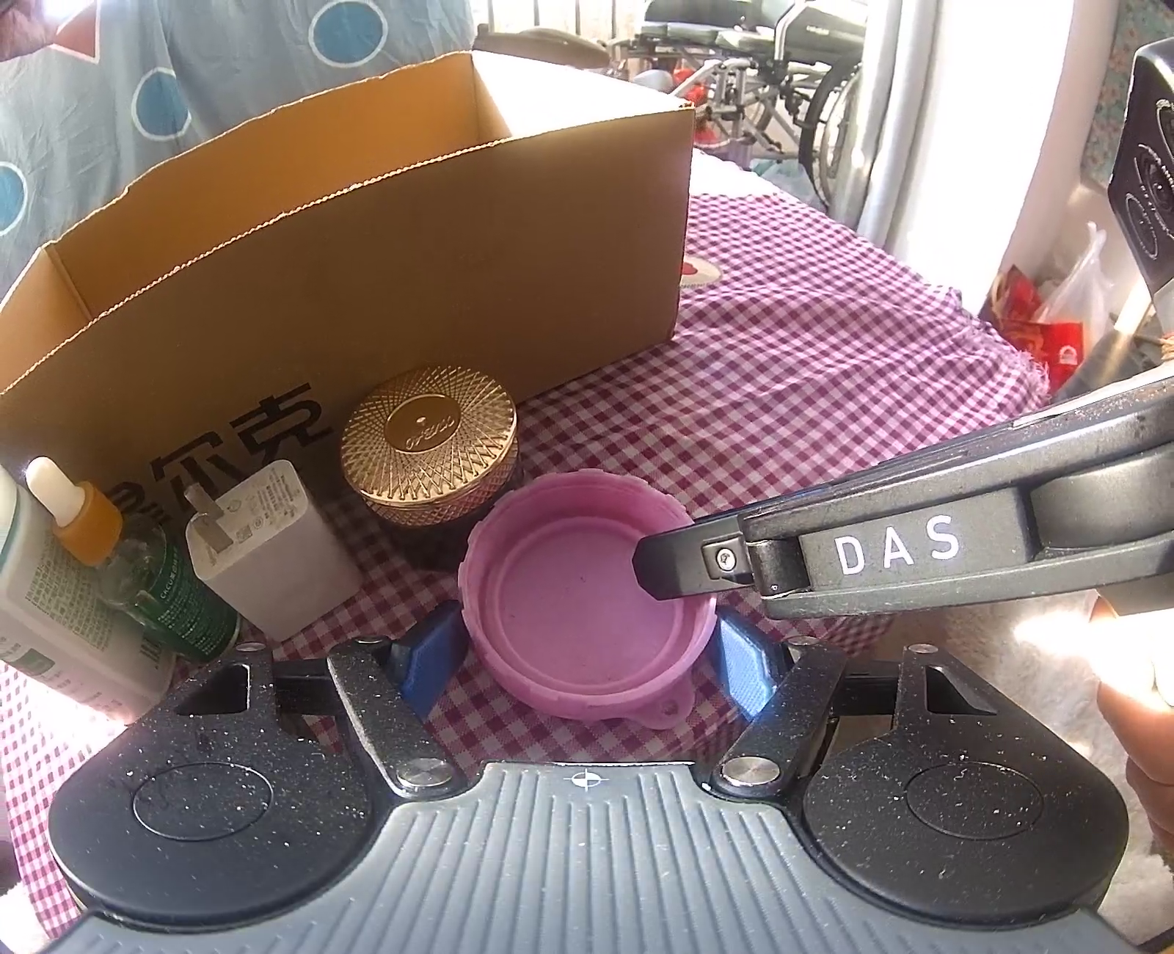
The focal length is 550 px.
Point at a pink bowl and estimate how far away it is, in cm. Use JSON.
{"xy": [564, 627], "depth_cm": 14.4}
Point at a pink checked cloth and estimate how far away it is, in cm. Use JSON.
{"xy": [817, 362], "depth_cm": 23.1}
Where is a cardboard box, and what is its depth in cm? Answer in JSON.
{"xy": [458, 207], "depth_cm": 14.0}
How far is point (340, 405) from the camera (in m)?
0.17
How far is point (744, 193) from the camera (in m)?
0.34
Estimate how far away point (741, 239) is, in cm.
30.3
